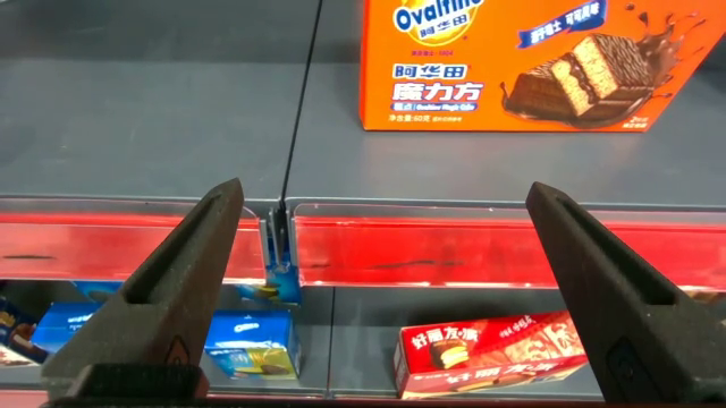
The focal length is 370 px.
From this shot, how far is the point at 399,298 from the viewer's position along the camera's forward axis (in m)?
0.601

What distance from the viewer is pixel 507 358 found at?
1.502ft

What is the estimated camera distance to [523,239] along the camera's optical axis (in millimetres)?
203

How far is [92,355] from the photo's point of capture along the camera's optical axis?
63mm

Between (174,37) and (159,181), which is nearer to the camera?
(159,181)

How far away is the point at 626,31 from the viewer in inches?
7.48

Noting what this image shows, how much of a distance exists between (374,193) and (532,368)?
1.324 feet

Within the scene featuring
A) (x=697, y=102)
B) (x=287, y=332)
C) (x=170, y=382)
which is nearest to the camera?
(x=170, y=382)

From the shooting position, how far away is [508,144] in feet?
0.759

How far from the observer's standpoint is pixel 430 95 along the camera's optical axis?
0.708ft

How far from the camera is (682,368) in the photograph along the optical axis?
64 millimetres

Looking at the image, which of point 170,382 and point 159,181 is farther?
point 159,181

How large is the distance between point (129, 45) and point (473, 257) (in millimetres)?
307

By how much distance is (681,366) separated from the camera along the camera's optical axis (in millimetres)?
64

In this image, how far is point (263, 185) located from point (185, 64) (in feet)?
0.472

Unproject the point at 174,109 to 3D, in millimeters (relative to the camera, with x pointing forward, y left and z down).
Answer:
(248, 126, -64)

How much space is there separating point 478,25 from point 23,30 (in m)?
0.366

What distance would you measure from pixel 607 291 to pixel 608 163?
0.174m

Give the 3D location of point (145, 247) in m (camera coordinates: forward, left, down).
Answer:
(0.211, 0.124, 0.025)

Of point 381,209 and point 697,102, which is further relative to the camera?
point 697,102

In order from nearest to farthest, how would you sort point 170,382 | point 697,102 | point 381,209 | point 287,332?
1. point 170,382
2. point 381,209
3. point 697,102
4. point 287,332

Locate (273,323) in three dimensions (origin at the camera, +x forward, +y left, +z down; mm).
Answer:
(464, 110, 151)

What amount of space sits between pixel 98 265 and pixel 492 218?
0.232 m
